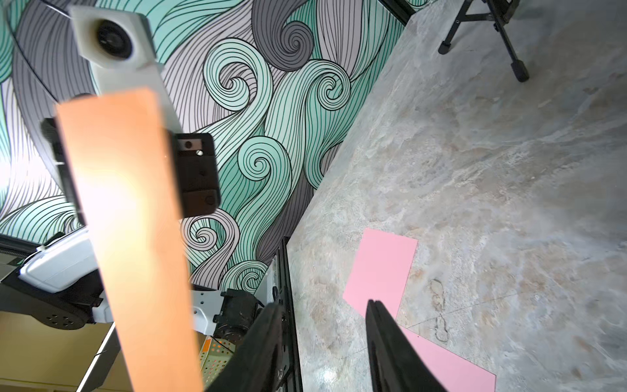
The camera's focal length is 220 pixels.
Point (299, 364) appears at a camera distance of 16.1 in.
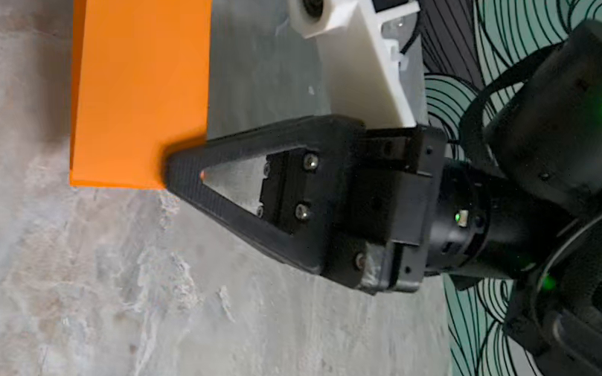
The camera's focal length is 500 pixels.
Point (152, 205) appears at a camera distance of 10.2 in.
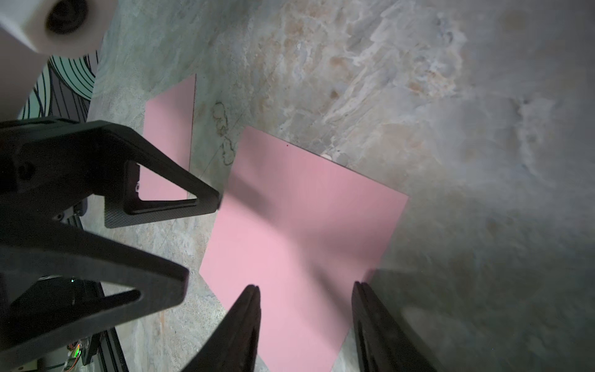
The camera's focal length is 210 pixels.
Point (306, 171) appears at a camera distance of 4.6 in.
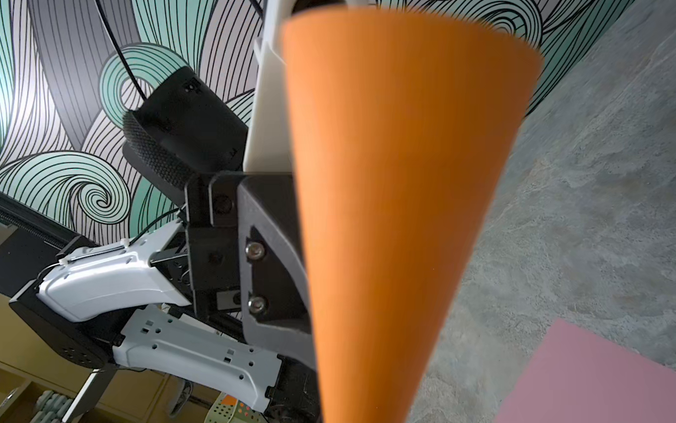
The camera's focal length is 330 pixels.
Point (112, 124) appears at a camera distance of 24.2 in.
